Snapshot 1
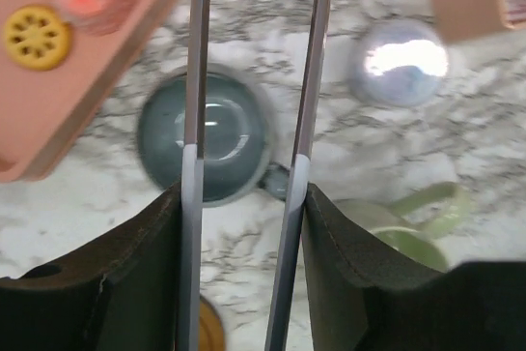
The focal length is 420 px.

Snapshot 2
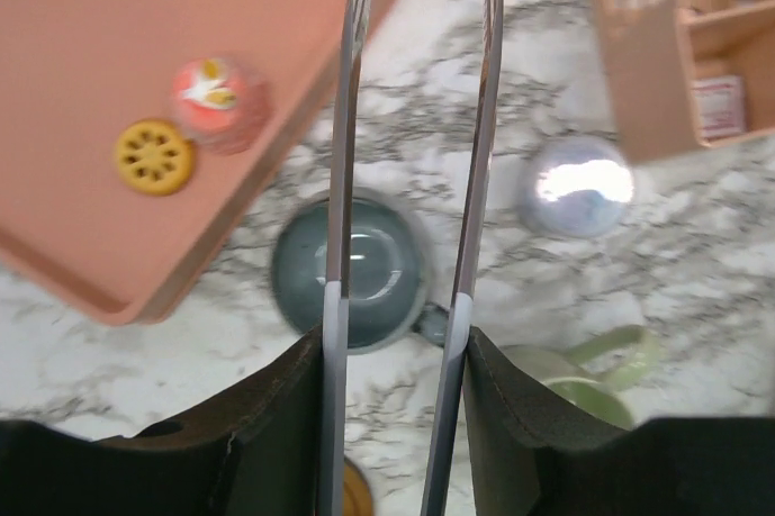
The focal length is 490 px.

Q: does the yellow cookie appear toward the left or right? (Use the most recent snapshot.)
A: Left.
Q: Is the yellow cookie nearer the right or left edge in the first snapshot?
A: Left.
